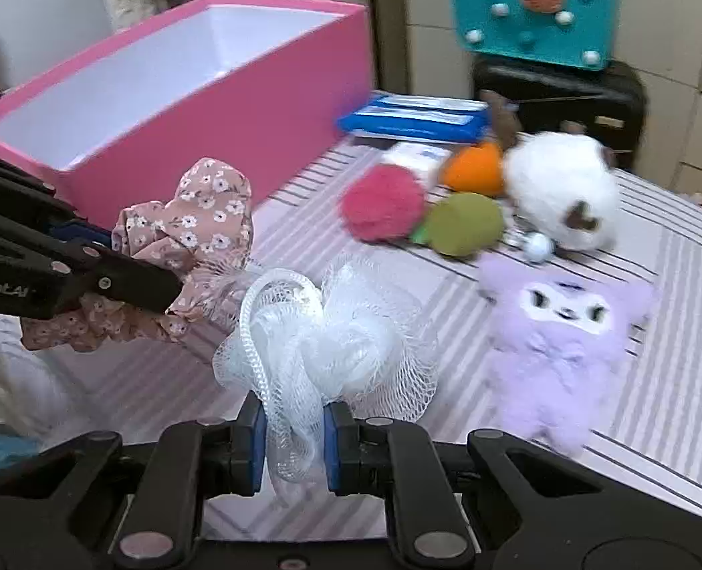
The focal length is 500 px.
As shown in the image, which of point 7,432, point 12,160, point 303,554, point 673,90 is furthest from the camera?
point 673,90

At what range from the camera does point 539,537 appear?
6.2 cm

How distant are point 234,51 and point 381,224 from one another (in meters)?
0.308

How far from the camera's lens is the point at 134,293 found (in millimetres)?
175

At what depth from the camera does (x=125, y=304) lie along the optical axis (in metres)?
0.181

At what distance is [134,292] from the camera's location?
0.175m

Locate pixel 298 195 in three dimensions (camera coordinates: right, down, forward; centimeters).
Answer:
(-3.8, -6.6, 36.1)

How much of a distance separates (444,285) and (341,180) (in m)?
0.128

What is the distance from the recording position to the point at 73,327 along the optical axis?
17.5cm

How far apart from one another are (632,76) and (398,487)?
0.991 m

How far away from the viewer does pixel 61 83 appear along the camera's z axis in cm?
35.6

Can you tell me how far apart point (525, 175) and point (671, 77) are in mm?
879

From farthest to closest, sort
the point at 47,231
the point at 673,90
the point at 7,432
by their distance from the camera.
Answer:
the point at 673,90
the point at 7,432
the point at 47,231

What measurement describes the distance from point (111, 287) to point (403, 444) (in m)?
0.125

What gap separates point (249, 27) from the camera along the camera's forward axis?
0.441 metres

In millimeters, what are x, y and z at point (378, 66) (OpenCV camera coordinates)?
(65, -452, 964)

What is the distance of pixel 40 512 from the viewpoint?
2.31 inches

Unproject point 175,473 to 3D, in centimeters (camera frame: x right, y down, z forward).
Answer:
(-3.0, 3.3, 7.8)

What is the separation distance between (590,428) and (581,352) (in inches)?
1.64

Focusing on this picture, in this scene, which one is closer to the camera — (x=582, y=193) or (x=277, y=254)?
(x=582, y=193)

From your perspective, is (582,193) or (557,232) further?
(557,232)

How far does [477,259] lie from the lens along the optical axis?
0.305 meters

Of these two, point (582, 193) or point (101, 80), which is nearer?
point (582, 193)
